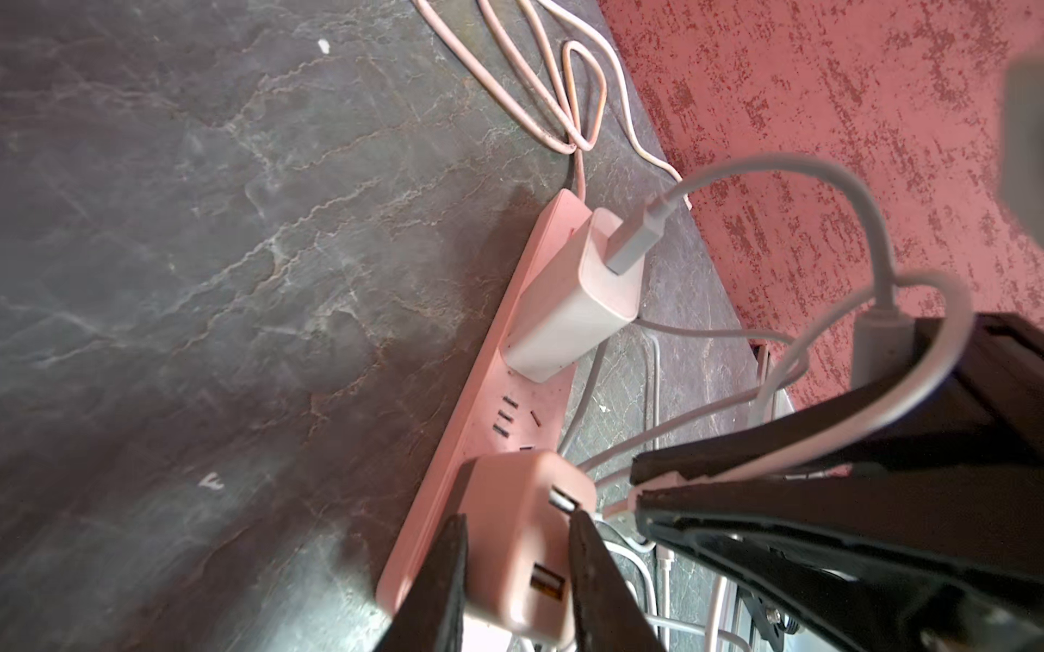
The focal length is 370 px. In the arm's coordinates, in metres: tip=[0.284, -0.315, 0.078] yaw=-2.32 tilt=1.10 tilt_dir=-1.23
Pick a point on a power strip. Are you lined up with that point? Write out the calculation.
Power strip: pixel (509, 413)
Going straight down, the gripper lands at: (513, 530)
Gap right in the image ~ 0.030 m
Gap up in the image ~ 0.040 m
Image right, in the arm's axes = (cos(yaw), sin(yaw)) = (cos(-2.32), sin(-2.32)) = (-0.681, -0.732)
Image up, in the arm's axes = (-sin(yaw), cos(yaw)) = (0.732, -0.681)
Move = gap right * image right + gap up * image up = 0.030 * (-0.681, -0.732) + 0.040 * (0.732, -0.681) = (0.009, -0.049) m
Goal = tip + move = (0.284, -0.315) + (0.009, -0.049) = (0.293, -0.364) m
Length of the move = sqrt(0.009**2 + (-0.049)**2) = 0.050 m
Lined up (within 0.02 m)? 0.050 >= 0.02, so no
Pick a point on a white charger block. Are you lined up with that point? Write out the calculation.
White charger block: pixel (578, 302)
Going straight down, the gripper lands at: (513, 530)
Gap right in the image ~ 0.023 m
Gap up in the image ~ 0.069 m
Image right, in the arm's axes = (cos(yaw), sin(yaw)) = (cos(-2.32), sin(-2.32)) = (-0.681, -0.732)
Image up, in the arm's axes = (-sin(yaw), cos(yaw)) = (0.732, -0.681)
Move = gap right * image right + gap up * image up = 0.023 * (-0.681, -0.732) + 0.069 * (0.732, -0.681) = (0.035, -0.064) m
Goal = tip + move = (0.284, -0.315) + (0.035, -0.064) = (0.319, -0.379) m
Length of the move = sqrt(0.035**2 + (-0.064)**2) = 0.073 m
Lined up (within 0.02 m)? 0.073 >= 0.02, so no
